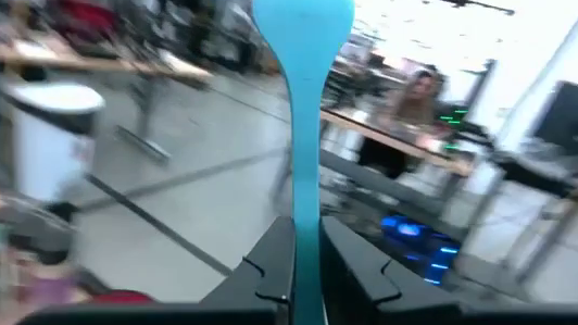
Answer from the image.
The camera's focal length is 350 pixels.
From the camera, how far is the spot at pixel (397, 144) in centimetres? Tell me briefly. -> Its depth is about 230 cm.
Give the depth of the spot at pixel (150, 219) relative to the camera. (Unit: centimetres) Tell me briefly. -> It's 212 cm away.
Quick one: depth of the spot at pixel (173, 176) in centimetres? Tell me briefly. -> Maybe 268 cm.
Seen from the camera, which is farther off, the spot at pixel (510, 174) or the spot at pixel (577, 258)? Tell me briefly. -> The spot at pixel (577, 258) sits farther back.
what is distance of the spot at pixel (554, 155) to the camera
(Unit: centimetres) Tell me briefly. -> Around 225 cm.
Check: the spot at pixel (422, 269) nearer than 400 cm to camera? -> Yep
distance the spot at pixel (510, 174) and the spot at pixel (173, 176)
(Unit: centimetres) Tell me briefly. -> About 237 cm.
